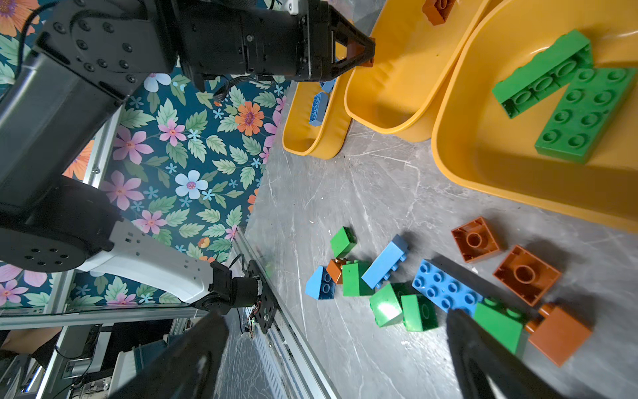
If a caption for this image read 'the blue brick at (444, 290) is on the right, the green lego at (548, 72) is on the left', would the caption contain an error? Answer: Yes
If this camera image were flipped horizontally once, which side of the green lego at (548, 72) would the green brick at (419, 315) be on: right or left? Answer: Right
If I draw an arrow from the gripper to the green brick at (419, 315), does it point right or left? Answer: Right
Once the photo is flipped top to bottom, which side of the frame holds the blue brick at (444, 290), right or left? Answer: Right
